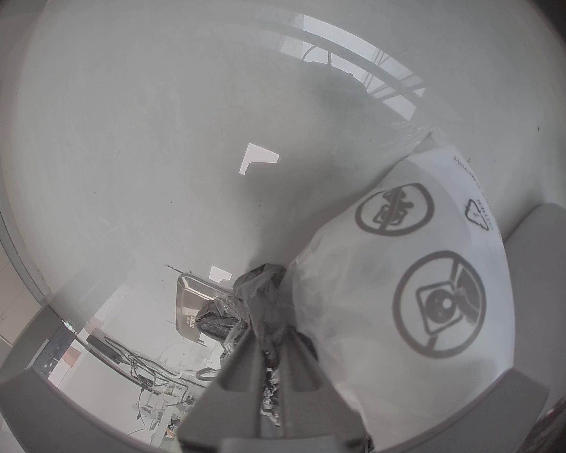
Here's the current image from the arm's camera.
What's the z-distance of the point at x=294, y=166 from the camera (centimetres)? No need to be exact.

about 8 centimetres

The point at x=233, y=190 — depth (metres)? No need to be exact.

about 0.09 metres

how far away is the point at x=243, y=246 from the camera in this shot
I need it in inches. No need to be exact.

about 4 inches

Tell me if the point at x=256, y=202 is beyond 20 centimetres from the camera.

no

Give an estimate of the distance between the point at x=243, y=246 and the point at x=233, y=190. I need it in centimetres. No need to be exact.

about 3 centimetres

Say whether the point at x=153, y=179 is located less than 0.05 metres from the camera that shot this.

no

